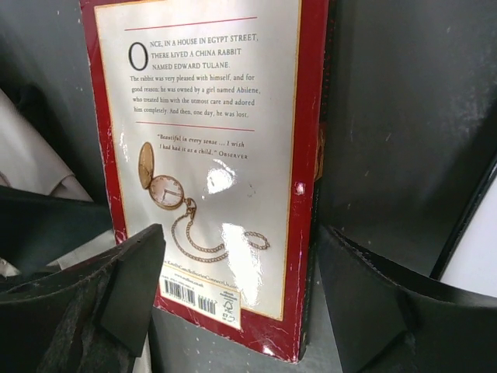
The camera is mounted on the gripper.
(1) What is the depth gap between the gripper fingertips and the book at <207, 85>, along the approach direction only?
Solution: 50 mm from the fingertips.
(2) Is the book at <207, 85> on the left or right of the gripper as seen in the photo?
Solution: Left, as far as I can tell.
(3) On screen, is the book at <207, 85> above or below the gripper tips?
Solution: In the image, the book at <207, 85> is above the gripper tips.
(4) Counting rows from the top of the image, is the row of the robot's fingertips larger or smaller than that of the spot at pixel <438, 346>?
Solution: The row number is smaller for the robot's fingertips.
